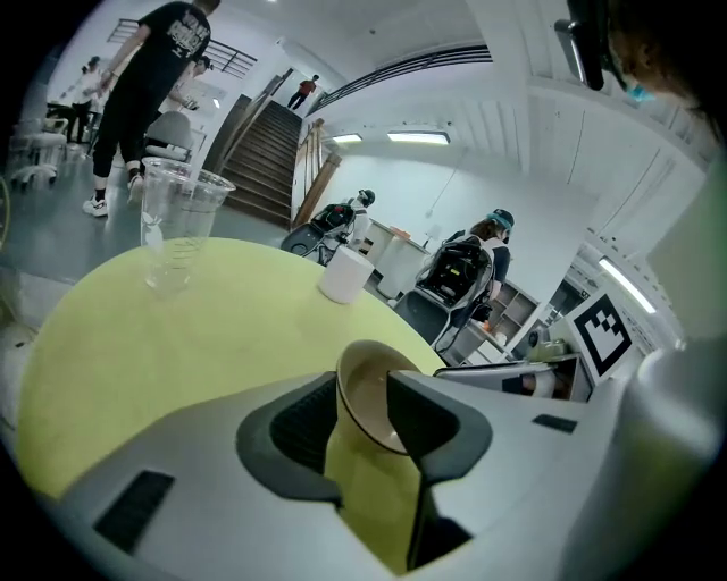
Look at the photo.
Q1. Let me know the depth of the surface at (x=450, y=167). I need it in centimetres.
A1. 213.2

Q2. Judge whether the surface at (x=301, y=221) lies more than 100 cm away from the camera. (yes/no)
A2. yes

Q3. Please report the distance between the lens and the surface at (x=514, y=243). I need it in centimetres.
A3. 154.9

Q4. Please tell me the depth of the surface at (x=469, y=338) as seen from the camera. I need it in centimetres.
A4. 163.8

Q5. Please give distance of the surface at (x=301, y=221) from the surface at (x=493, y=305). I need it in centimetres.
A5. 266.4

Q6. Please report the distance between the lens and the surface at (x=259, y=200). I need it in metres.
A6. 2.040

